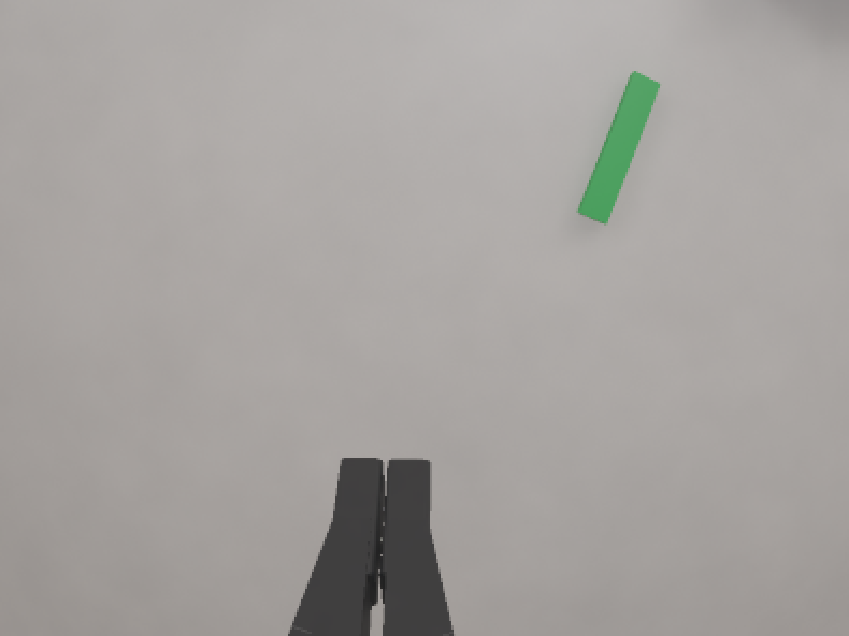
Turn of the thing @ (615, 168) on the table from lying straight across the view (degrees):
68
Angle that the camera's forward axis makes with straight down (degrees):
10
